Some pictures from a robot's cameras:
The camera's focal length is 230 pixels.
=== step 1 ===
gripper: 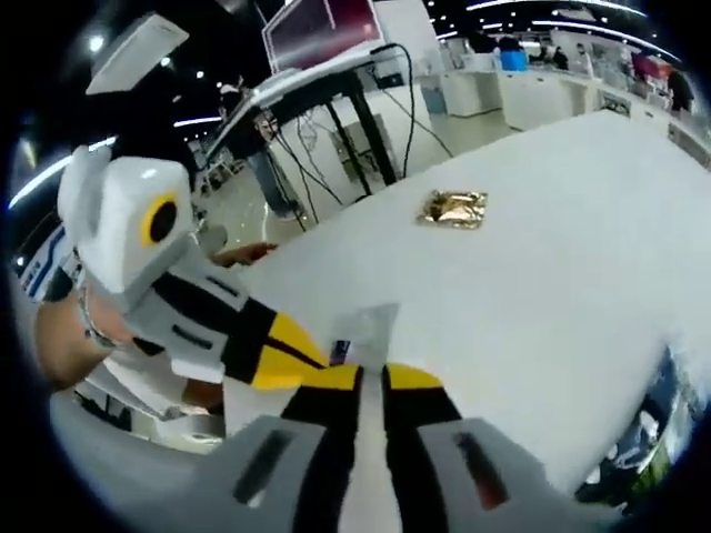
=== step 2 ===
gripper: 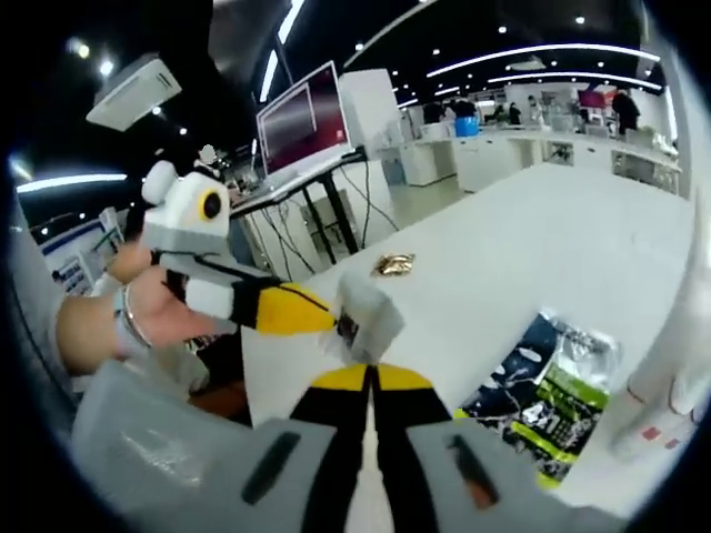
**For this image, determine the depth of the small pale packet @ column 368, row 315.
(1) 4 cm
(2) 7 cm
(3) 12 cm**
3

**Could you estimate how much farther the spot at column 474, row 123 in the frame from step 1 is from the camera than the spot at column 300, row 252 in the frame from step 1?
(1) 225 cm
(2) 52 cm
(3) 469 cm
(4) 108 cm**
1

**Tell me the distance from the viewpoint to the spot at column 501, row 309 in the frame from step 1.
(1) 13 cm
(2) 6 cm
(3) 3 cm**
1

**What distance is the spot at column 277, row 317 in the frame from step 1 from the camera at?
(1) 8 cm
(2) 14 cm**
2

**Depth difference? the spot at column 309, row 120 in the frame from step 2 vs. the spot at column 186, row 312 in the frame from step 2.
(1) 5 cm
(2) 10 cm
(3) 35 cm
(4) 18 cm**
3

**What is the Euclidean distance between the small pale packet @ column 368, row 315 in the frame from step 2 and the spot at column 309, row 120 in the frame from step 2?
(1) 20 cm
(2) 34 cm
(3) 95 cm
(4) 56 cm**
4

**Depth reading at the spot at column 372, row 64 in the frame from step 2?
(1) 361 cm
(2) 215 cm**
1

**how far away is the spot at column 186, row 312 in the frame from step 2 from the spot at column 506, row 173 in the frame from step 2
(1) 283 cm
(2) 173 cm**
1

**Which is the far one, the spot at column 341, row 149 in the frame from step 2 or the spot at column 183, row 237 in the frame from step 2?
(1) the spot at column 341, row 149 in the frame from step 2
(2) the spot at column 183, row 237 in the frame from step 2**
1

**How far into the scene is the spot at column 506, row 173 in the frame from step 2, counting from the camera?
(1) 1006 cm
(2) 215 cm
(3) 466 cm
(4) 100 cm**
2

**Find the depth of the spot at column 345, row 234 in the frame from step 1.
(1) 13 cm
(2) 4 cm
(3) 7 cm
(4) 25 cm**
4

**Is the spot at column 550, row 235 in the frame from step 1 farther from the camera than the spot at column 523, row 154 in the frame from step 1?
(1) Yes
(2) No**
2

